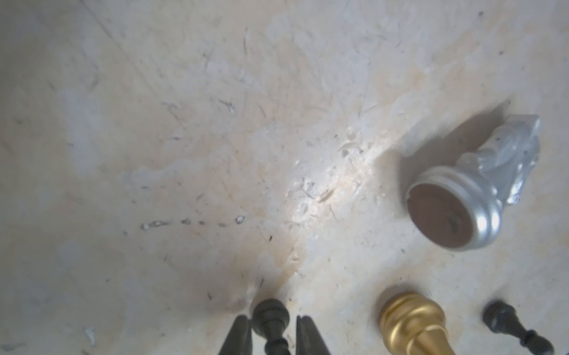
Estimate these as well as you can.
Query: The black pawn at pixel <270, 334> to the surface at <420, 89>, how far?
(a) 28 inches
(b) 14 inches
(c) 4 inches
(d) 7 inches
Result: (c) 4 inches
Query: The surface at <199, 336> to the surface at <262, 128>, how far? A rough figure will do.
Result: 3 inches.
Query: The surface at <259, 287> to the surface at <379, 80>, how far?
(a) 3 inches
(b) 10 inches
(c) 6 inches
(d) 2 inches
Result: (a) 3 inches
Query: Tell me if the black pawn at pixel <270, 334> is beyond 2 inches from the camera.
(a) Yes
(b) No
Result: (a) Yes
Query: At what distance from the camera does the surface at <199, 336> appear? A rough figure will do.
Result: 4 inches.
Query: Range to the surface at <379, 80>?
(a) 13 inches
(b) 25 inches
(c) 7 inches
(d) 3 inches
Result: (d) 3 inches
Query: What distance separates the surface at <420, 89> from the camera?
(a) 5 inches
(b) 4 inches
(c) 2 inches
Result: (b) 4 inches
Query: At what distance from the camera does the surface at <259, 287> appear? A rough figure will do.
Result: 4 inches.
